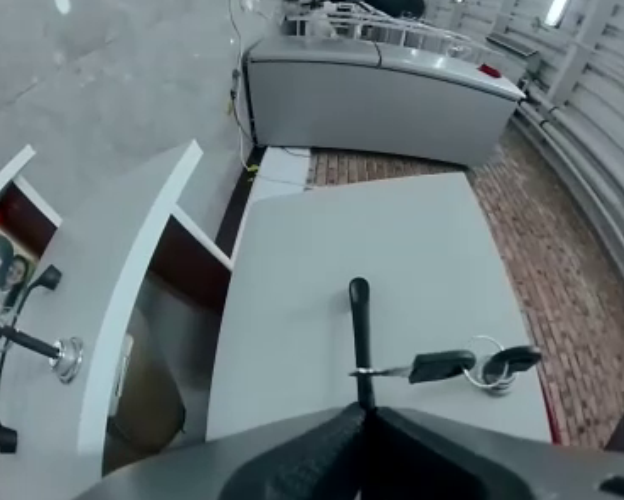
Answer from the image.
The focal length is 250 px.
Question: Estimate the camera's range to the point at (328, 156). Use a full sentence.
Answer: From where the picture was taken, the point at (328, 156) is about 1.57m away.

Question: Of the two, the point at (239, 233) and the point at (185, 95), which is closest to the camera? Use a full sentence.
Answer: Between the point at (185, 95) and the point at (239, 233), the nearer to the camera turns out to be the point at (185, 95).

Question: How far away from the viewer does the point at (362, 95) sit? Use a full sentence.
Answer: Seen from the camera, the point at (362, 95) lies at a depth of 1.25m.

